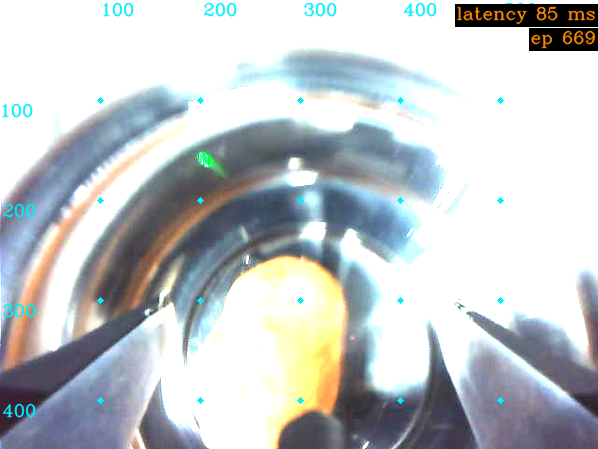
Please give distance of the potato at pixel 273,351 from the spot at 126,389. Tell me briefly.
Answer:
About 0.067 meters apart.
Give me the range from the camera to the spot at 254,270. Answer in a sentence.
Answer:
The camera is 0.187 meters from the spot at 254,270.
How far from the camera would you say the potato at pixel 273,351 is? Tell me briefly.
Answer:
Estimated at 0.160 meters.
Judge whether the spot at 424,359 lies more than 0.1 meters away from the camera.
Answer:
yep
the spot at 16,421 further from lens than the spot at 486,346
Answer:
nope
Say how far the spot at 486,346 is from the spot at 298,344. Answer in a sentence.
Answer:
My estimate is 0.076 meters.
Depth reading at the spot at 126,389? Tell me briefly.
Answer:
Approximately 0.100 meters.
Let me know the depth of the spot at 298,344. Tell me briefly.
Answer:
0.160 meters from the camera.
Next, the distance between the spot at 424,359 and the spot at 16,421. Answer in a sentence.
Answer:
They're about 0.195 meters apart.
